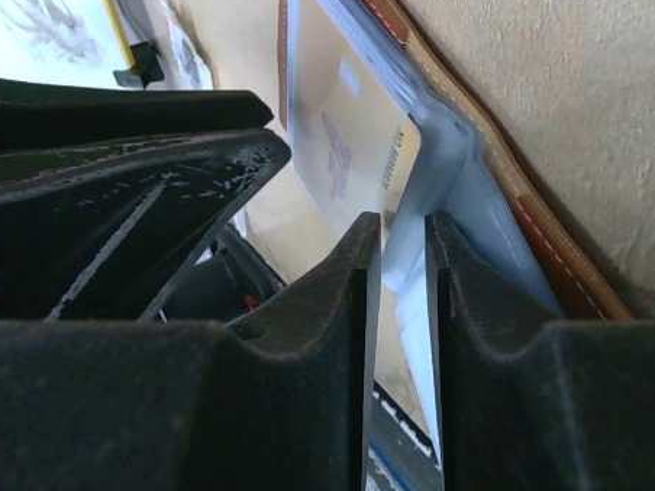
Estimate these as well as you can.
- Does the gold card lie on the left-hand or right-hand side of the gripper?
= left
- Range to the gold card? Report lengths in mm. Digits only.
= 148
